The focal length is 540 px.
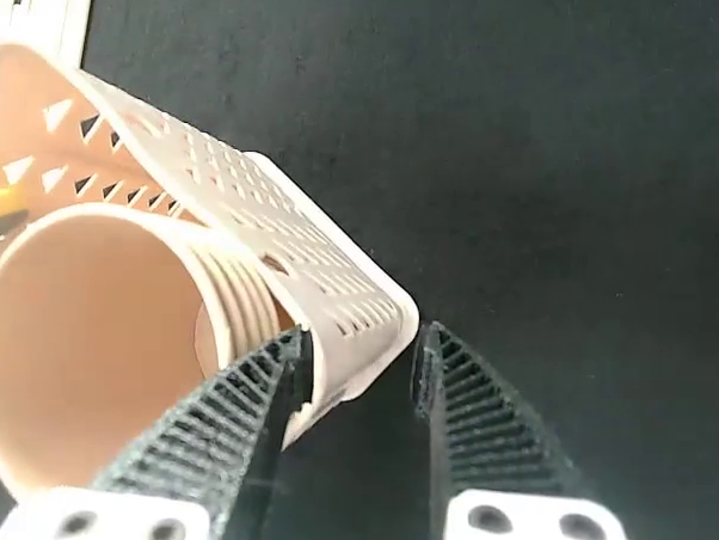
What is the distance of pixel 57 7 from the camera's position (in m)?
0.341

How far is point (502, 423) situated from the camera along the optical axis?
3.91 inches

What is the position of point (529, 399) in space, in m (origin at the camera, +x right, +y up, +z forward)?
(0.085, -0.065, 0.276)

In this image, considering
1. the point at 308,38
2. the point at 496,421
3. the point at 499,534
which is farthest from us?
the point at 308,38

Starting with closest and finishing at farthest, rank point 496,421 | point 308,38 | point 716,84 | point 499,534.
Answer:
point 499,534 → point 496,421 → point 716,84 → point 308,38

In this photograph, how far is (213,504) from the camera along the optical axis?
0.266 feet

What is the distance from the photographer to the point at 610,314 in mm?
270

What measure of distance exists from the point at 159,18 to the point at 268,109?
95 millimetres

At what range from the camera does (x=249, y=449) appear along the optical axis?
0.093 meters

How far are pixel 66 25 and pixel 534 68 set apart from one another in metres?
0.288

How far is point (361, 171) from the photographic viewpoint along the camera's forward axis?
0.985 ft

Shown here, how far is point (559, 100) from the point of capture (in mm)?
276

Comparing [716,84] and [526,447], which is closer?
[526,447]

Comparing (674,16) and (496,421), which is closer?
(496,421)

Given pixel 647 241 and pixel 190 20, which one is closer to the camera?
pixel 647 241

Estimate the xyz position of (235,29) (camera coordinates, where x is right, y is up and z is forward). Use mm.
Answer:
(-73, 142, 318)

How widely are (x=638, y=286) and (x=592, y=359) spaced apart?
0.136ft

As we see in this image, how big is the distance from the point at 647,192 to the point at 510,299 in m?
0.083

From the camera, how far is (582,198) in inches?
10.79

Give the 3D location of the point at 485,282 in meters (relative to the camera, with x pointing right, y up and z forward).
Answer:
(0.065, -0.006, 0.283)

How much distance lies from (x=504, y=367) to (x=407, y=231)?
0.086 metres

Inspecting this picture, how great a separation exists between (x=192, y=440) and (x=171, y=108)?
28.0 cm

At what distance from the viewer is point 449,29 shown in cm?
29.0
